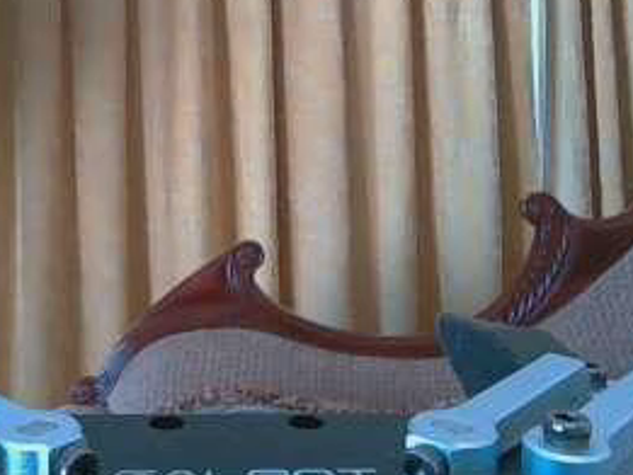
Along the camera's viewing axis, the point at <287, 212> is 238 centimetres out.
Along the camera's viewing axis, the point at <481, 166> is 237 centimetres out.
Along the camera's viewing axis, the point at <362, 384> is 180 centimetres out.
